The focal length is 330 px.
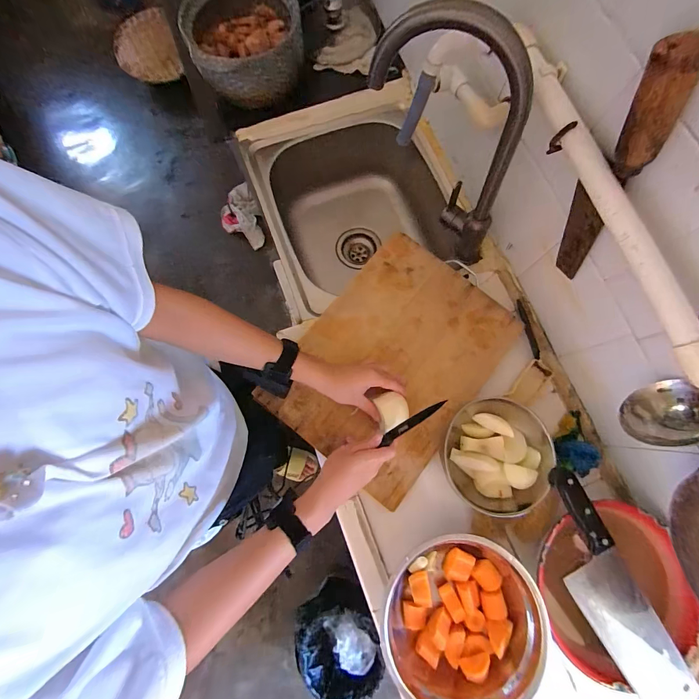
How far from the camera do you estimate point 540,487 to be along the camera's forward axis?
45.5 centimetres

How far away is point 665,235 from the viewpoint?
32.9 centimetres

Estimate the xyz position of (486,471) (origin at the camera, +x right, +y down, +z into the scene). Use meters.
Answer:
(0.193, 0.171, 0.467)

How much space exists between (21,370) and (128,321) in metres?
0.122

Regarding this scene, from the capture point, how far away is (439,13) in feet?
1.052

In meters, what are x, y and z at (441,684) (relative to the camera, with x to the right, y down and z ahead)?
(0.120, 0.436, 0.431)

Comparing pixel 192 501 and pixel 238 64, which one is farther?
pixel 238 64

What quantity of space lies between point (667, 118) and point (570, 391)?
38.4cm

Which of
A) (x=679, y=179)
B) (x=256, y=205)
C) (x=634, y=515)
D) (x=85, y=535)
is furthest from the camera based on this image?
(x=256, y=205)

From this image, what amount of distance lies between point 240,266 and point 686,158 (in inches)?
55.34

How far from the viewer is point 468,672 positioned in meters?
0.425

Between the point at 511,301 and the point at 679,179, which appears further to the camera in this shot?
the point at 511,301

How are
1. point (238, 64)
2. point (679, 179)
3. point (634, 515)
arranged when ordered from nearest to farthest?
1. point (679, 179)
2. point (634, 515)
3. point (238, 64)

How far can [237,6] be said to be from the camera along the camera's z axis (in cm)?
64.6

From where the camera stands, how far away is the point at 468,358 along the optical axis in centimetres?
55.0

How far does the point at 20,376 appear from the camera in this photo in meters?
0.186

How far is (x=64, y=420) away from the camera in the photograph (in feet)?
0.670

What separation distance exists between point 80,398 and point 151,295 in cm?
14.7

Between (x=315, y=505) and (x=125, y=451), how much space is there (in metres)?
0.221

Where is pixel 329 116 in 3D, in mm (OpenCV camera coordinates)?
(-41, -481, 685)

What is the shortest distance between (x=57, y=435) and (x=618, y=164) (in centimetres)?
51.8

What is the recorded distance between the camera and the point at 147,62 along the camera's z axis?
1.434 m

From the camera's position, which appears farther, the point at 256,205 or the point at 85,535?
the point at 256,205
